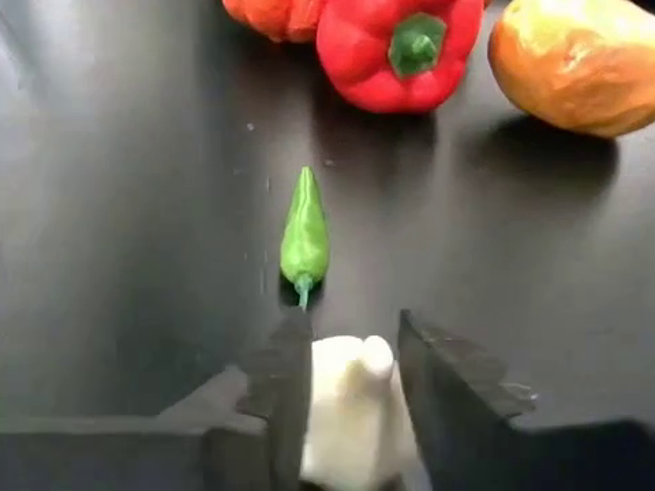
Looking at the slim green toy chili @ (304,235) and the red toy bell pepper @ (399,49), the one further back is the red toy bell pepper.
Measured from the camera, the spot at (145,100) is 8.8 in away.
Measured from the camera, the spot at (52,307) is 5.5 in away.
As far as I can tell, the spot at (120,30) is 10.8 in from the camera.
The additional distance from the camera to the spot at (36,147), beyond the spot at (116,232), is 1.1 in.
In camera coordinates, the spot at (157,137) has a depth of 8.0 in.
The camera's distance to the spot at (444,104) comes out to 9.6 in.
